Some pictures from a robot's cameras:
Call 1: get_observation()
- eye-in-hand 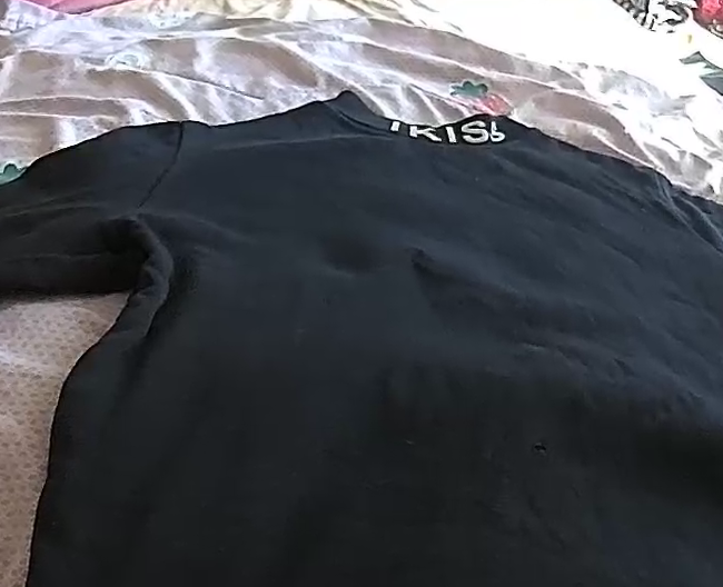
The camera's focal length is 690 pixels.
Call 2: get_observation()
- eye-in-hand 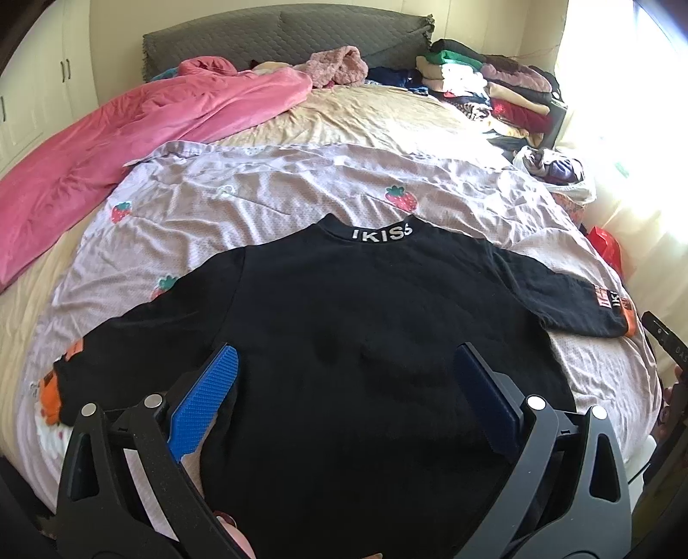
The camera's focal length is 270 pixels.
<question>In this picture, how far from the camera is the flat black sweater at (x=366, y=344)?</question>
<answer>That's 26.9 centimetres.</answer>
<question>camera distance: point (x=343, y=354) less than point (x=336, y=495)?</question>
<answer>No</answer>
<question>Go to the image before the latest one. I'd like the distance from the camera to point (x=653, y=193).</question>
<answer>It's roughly 49.0 centimetres from the lens.</answer>
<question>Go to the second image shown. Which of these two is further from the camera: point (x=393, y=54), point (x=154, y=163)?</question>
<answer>It would be point (x=393, y=54).</answer>
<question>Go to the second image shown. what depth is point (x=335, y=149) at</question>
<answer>Estimated at 54.9 centimetres.</answer>
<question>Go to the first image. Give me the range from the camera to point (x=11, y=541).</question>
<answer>The depth is 20.0 centimetres.</answer>
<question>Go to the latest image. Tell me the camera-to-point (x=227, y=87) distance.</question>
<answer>Looks like 68.8 centimetres.</answer>
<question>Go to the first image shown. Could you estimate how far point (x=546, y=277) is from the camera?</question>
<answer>It's about 37.4 centimetres away.</answer>
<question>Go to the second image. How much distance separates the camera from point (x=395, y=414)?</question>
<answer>That's 22.1 centimetres.</answer>
